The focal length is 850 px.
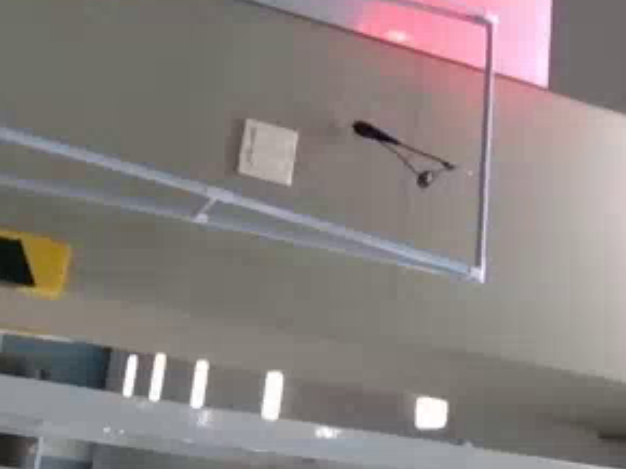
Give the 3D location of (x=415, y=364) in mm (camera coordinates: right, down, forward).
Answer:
(239, 307, 2000)

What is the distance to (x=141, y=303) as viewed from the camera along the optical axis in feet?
5.338

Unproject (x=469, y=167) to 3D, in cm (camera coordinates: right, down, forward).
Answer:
(34.9, -14.8, 194.9)

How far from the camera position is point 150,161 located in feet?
5.544

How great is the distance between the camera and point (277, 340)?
1858 millimetres

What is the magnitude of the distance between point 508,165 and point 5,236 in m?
1.119

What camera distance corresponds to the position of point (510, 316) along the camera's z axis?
1.890 m

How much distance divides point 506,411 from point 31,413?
92.27 inches

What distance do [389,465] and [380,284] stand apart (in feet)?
4.716

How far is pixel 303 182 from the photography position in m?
1.796

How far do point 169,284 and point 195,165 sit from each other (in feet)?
0.827

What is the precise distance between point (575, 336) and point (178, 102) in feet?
3.333

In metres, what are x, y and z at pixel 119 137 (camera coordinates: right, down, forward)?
(-0.384, -0.191, 1.679)

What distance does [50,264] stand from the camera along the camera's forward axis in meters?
1.577

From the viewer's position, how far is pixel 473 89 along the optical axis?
2.013m

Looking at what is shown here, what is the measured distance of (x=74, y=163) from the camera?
1625 millimetres

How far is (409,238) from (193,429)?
1534 mm

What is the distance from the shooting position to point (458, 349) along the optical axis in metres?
1.826
